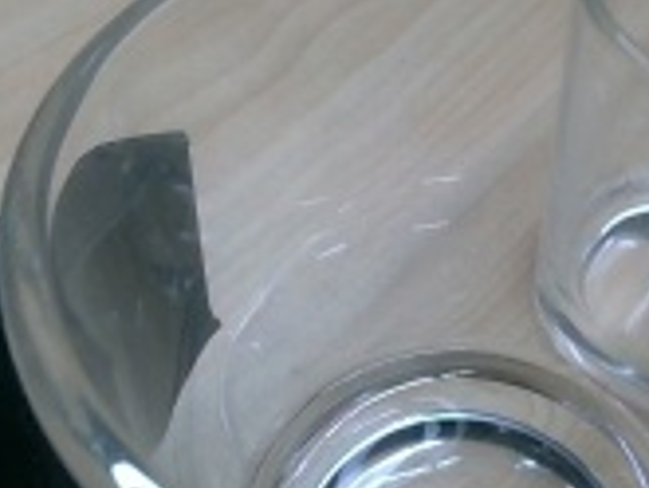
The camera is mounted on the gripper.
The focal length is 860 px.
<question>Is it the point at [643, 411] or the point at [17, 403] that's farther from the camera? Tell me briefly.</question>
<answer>The point at [643, 411] is more distant.</answer>
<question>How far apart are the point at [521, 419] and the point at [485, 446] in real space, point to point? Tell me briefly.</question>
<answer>I'd say 1 centimetre.</answer>
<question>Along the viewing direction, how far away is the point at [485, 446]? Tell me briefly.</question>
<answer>16 centimetres or so.</answer>
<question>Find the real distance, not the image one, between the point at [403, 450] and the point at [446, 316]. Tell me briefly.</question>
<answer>That's roughly 3 centimetres.</answer>
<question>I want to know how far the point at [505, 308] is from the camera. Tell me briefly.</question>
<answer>Estimated at 17 centimetres.</answer>
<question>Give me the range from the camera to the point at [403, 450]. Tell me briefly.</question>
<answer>Maybe 17 centimetres.</answer>
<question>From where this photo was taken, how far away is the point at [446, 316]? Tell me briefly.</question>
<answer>Around 17 centimetres.</answer>
